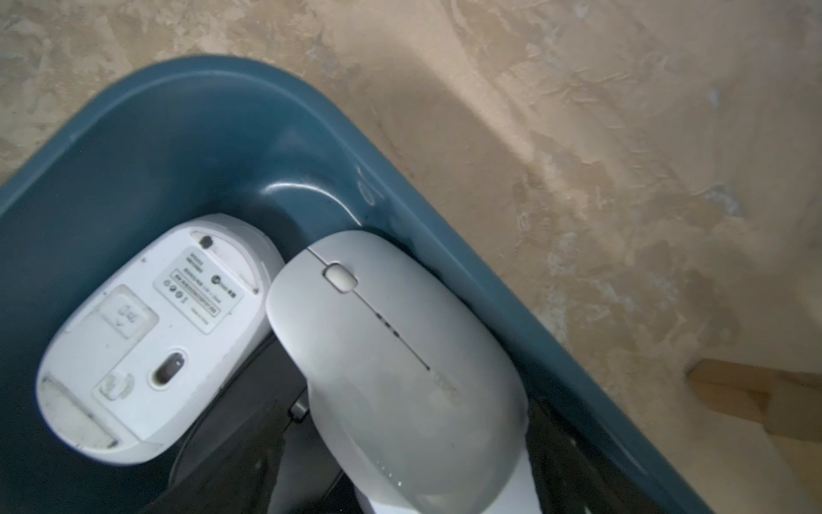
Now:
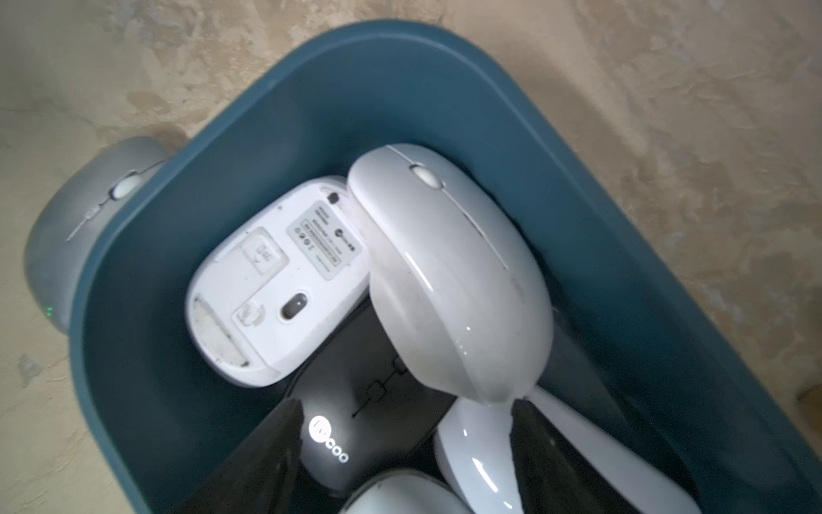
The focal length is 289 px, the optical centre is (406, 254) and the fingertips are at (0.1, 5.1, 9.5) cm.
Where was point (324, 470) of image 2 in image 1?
out of view
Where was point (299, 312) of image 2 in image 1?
[176, 373]
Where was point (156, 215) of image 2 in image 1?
out of view
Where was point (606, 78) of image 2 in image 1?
[488, 88]
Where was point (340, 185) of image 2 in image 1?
[215, 227]
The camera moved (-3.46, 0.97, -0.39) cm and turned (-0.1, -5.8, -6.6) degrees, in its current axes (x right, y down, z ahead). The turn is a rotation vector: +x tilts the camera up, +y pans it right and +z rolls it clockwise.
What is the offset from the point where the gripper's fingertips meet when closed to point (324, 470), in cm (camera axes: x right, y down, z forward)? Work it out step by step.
In image 1: out of view, so can't triangulate
Depth by eye ≈ 11.8 cm
Right of the camera ≈ -3.3 cm
Down from the camera ≈ 8.2 cm
From the fingertips = (right, down, depth) - fingertips = (-3.3, 8.2, 11.8) - (0.1, 5.1, 9.5) = (-3.4, 3.1, 2.3) cm
Between the fingers? no
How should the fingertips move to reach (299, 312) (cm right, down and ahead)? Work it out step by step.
In image 1: (176, 373)
Lens distortion: small
Corrected for the turn = (176, 373) rotated by (0.1, 5.8, 6.6) degrees = (210, 340)
Disparity in x = 210 - 299 = -89 px
Pixels from centre = 210 - 406 = -196 px
Depth = (focal length × move right - pixels from centre × move ahead) / disparity = (289 × (-3.46) - (-196) × (-0.39)) / (-89) = (-999.94 - 76.44) / (-89) = -1076.38 / (-89) = 12.1 cm
Right of the camera ≈ -4.5 cm
Down from the camera ≈ 2.2 cm
From the fingertips = (right, down, depth) - fingertips = (-4.5, 2.2, 12.1) - (0.1, 5.1, 9.5) = (-4.6, -2.9, 2.6) cm
Between the fingers? no
